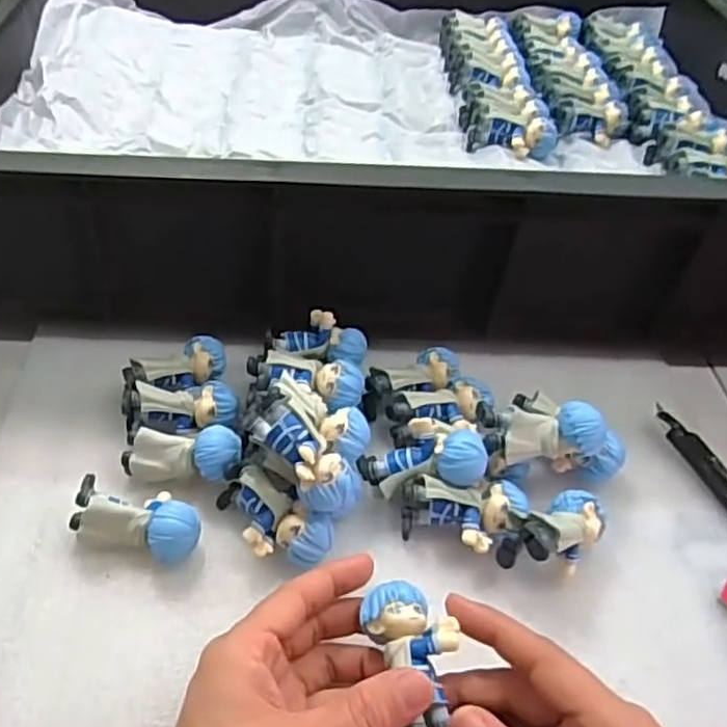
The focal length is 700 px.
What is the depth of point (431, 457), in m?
0.346
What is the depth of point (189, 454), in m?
0.355
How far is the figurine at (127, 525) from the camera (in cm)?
34.8
